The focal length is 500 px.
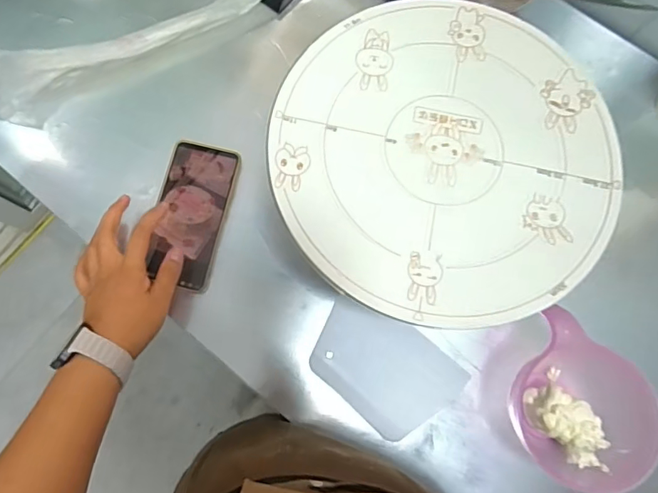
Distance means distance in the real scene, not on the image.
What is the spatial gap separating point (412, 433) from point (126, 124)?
465 millimetres

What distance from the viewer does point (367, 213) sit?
0.418 meters

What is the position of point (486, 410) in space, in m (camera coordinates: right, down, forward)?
(0.157, 0.166, 0.549)

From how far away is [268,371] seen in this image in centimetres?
53.4

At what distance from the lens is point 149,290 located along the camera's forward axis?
452 millimetres

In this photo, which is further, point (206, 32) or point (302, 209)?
point (206, 32)

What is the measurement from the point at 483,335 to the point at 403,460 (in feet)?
0.503

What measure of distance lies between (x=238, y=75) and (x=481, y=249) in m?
0.358

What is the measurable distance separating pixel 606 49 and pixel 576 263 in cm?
36.5

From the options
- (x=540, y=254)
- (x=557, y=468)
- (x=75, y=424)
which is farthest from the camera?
(x=557, y=468)

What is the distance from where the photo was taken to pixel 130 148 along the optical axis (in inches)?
22.36

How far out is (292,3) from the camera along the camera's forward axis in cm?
60.0

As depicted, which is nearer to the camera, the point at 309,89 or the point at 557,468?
the point at 309,89

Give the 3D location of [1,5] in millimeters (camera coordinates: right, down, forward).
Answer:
(-470, -347, 641)

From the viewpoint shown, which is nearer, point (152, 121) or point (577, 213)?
point (577, 213)

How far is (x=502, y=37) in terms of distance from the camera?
0.461 m

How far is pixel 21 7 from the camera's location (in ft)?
2.142

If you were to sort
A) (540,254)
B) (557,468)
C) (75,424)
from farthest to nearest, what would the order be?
(557,468)
(540,254)
(75,424)

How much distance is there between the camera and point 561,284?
422 millimetres

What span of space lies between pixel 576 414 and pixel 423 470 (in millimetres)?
152

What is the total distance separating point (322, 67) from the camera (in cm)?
43.3

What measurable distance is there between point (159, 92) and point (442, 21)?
12.79 inches

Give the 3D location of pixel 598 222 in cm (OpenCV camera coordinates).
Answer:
(21.5, -2.2, 43.7)
